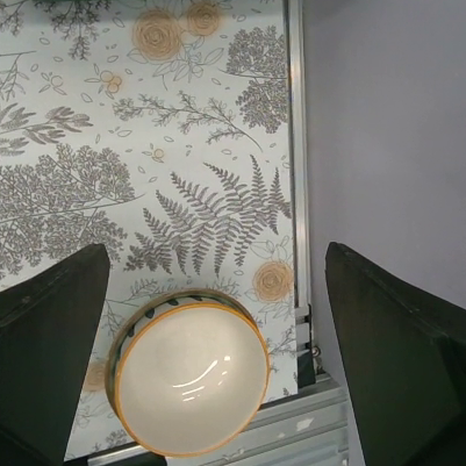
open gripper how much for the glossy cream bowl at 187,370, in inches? 4 in
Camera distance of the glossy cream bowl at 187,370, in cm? 36 cm
